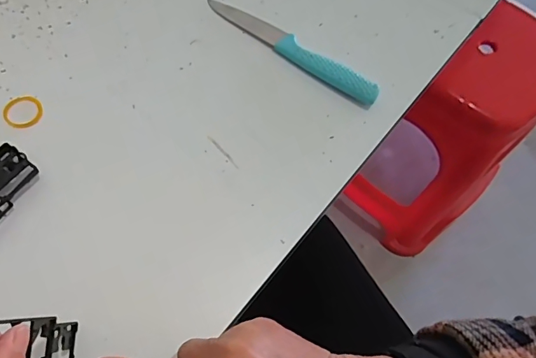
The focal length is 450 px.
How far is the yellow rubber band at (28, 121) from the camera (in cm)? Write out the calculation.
Edges: (2, 112), (43, 112)
Physical size ~ 3.5 cm
Size in the image = 43 - 2 = 41 px
Distance from the camera = focal length * physical size / size in the image = 450 * 3.5 / 41 = 38.4 cm
